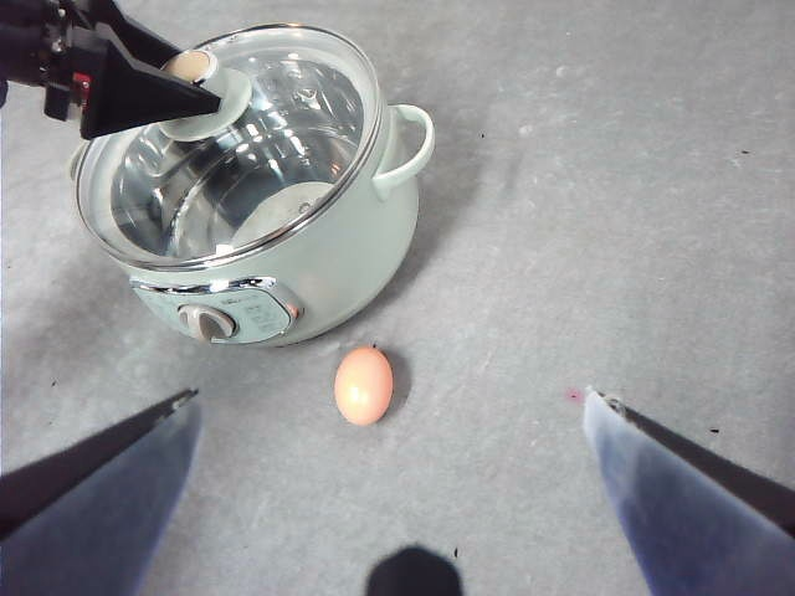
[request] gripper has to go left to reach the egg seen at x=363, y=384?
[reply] Yes
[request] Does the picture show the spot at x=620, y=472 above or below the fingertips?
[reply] Below
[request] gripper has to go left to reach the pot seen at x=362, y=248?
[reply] Yes
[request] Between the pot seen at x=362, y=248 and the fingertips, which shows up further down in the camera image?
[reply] The fingertips
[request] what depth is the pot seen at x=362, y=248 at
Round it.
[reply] Around 16 in
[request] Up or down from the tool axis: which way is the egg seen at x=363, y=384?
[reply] Down
